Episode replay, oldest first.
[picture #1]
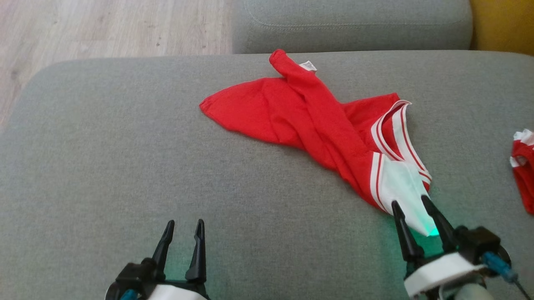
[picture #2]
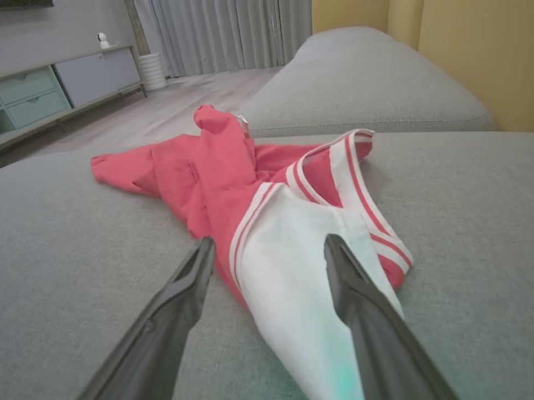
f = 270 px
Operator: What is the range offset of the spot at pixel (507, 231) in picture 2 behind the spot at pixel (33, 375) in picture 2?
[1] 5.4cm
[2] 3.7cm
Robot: [2] 3.7cm
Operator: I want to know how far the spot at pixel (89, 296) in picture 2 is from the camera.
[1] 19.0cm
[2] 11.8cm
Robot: [1] 19.0cm
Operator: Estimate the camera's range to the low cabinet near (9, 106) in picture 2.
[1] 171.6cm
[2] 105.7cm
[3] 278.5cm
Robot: [1] 171.6cm
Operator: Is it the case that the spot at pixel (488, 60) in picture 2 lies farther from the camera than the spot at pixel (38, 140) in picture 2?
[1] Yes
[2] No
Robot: [2] No
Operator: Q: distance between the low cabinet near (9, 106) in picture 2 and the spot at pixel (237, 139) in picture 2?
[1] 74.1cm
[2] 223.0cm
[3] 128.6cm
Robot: [2] 223.0cm
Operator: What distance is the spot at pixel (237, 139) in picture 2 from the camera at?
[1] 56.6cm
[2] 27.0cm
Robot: [2] 27.0cm
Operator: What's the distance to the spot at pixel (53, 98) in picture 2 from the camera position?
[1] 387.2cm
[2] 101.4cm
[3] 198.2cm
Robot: [3] 198.2cm
